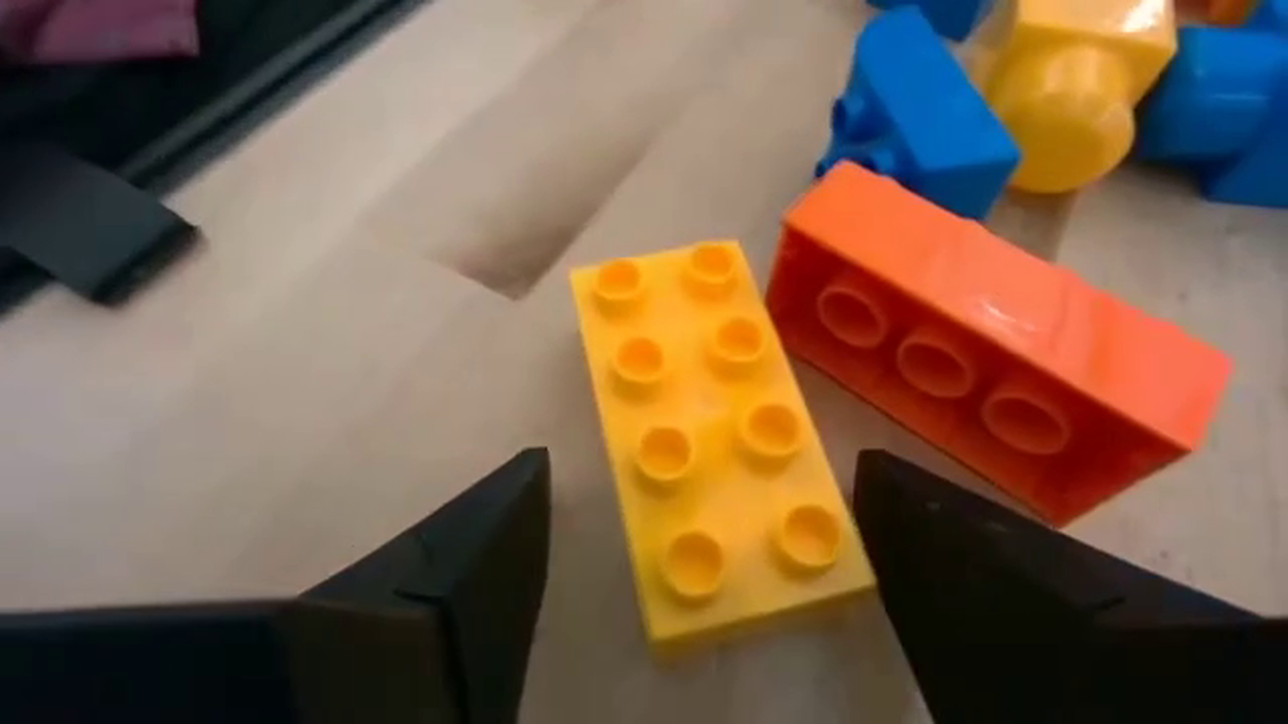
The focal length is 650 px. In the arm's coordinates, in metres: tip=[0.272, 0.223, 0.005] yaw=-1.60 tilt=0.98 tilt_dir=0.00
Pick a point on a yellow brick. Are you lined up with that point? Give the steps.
Yellow brick: at (719, 441)
Spot straight below the gripper: (710, 475)
Error right in the picture ≈ 0.000 m
Error up in the picture ≈ 0.000 m
Picture right, in the arm's axes = (cos(yaw), sin(yaw)) = (cos(-1.60), sin(-1.60)) = (-0.029, -1.000)
Picture up, in the arm's axes = (-sin(yaw), cos(yaw)) = (1.000, -0.029)
Move = error right × picture right + error up × picture up = 0.000 × (-0.029, -1.000) + 0.000 × (1.000, -0.029) = (0.000, 0.000) m
Goal = tip + move = (0.272, 0.223) + (0.000, 0.000) = (0.272, 0.223) m
Length of the move = √(0.000² + 0.000²) = 0.000 m
Lined up (within 0.02 m)? 0.000 < 0.02, so yes
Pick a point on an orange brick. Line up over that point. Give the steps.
Orange brick: at (997, 363)
Spot straight below the gripper: (710, 475)
Error right in the picture ≈ 0.042 m
Error up in the picture ≈ 0.008 m
Picture right, in the arm's axes = (cos(yaw), sin(yaw)) = (cos(-1.60), sin(-1.60)) = (-0.029, -1.000)
Picture up, in the arm's axes = (-sin(yaw), cos(yaw)) = (1.000, -0.029)
Move = error right × picture right + error up × picture up = 0.042 × (-0.029, -1.000) + 0.008 × (1.000, -0.029) = (0.007, -0.042) m
Goal = tip + move = (0.272, 0.223) + (0.007, -0.042) = (0.279, 0.181) m
Length of the move = √(0.007² + (-0.042)²) = 0.043 m
Already lined up (within 0.02 m)? 0.043 ≥ 0.02, so no
